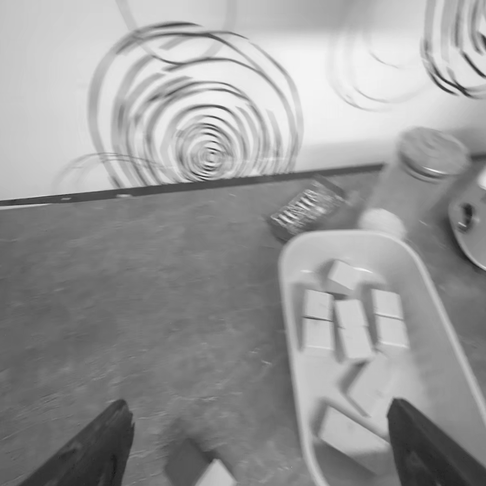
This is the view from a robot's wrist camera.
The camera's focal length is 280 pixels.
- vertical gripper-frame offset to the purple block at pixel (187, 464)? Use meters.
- 0.174 meters down.
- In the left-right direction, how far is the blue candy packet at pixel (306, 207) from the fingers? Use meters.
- 0.073 meters to the right.
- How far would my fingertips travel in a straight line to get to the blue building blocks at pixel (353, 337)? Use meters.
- Roughly 0.231 meters.
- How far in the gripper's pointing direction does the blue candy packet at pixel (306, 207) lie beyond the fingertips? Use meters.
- Roughly 0.341 meters.
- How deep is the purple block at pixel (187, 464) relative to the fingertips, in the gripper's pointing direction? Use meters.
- Roughly 0.071 meters.
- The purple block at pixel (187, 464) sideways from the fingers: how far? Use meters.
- 0.062 meters to the left.
